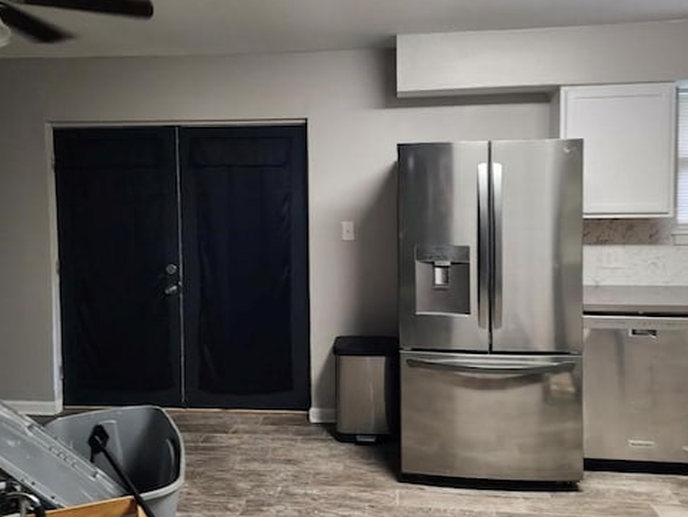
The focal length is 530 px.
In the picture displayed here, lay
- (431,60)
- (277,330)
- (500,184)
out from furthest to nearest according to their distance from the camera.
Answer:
(277,330) > (431,60) > (500,184)

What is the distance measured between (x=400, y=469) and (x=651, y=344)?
1455 mm

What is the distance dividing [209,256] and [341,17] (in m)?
1.79

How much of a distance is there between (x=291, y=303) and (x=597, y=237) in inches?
79.2

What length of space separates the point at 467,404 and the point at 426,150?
4.25ft

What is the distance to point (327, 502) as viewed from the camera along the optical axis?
263cm

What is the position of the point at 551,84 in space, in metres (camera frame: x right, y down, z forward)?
(1.19, -1.00, 3.00)

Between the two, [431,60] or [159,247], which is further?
[159,247]

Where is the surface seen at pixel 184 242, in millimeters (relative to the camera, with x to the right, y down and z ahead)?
(-1095, -116, 3640)

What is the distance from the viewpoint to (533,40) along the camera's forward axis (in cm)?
296

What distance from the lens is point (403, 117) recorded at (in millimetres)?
3384

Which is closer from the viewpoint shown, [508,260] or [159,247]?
[508,260]

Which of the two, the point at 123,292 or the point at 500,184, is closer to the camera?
the point at 500,184

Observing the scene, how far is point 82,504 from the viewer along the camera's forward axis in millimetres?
1701

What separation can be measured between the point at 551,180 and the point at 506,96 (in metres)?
0.95

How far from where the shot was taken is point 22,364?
12.2 ft

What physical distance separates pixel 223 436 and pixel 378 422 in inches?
38.4

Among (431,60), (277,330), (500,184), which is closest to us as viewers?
(500,184)

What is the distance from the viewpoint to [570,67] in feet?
9.69

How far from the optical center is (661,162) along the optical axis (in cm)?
296

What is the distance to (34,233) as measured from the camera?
3.62 metres

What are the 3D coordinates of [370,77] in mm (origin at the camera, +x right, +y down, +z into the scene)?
(170, -1168, 3372)

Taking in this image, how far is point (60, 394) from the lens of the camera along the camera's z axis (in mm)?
3760
